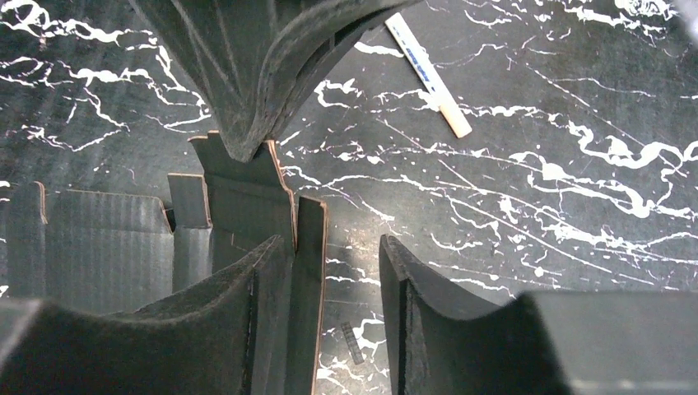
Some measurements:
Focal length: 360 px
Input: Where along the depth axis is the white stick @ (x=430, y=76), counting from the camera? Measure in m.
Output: Approximately 0.278 meters.
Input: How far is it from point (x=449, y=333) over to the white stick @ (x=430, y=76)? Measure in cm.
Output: It's about 25.7 centimeters.
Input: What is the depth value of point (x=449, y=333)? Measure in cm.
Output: Roughly 5.5 centimeters from the viewpoint.
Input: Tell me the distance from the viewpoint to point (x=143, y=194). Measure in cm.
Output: The depth is 26.2 centimeters.
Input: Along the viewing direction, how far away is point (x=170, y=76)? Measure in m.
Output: Point (x=170, y=76) sits about 0.276 meters away.
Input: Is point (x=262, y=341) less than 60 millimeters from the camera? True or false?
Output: False.
